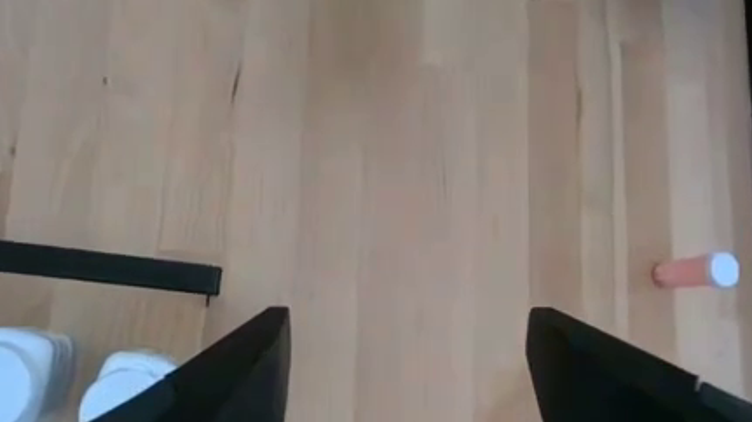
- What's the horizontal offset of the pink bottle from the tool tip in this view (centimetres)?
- From here, 26.4 cm to the right.
